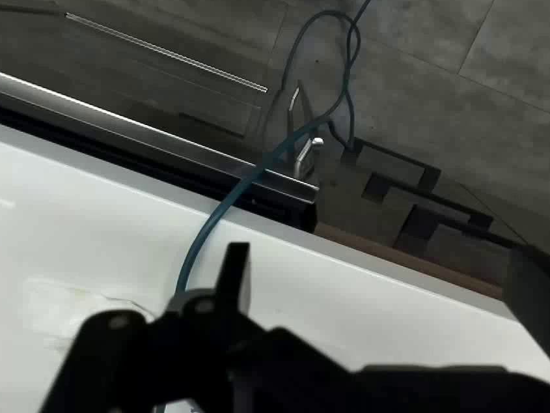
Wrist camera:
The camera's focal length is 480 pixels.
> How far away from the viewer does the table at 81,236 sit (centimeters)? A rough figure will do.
Maybe 43 centimeters.
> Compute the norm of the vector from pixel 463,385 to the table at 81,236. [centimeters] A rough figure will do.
Best guess: 40 centimeters.
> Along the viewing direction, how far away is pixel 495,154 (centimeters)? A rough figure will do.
Approximately 139 centimeters.
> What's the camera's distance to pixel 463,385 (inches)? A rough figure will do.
4 inches.
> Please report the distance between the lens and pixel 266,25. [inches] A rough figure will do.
Close to 48 inches.
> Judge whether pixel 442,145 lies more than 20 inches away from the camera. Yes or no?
yes
